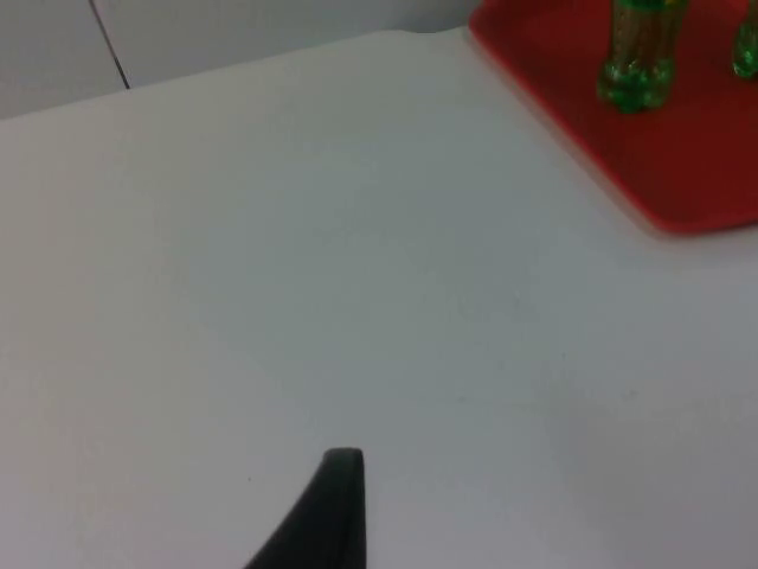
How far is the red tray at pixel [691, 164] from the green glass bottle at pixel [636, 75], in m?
0.088

